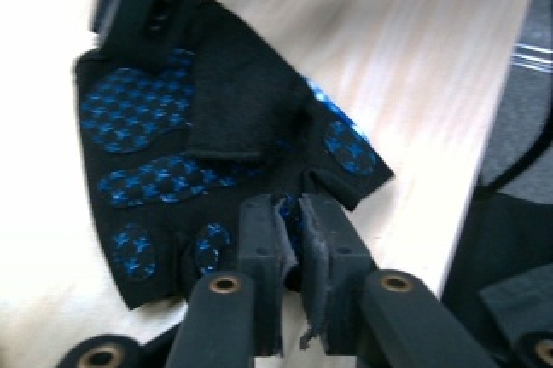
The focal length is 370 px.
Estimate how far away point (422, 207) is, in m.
0.119
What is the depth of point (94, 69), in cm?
14.1
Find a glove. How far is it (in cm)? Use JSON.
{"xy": [205, 135], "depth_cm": 11.7}
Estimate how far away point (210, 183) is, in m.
0.117
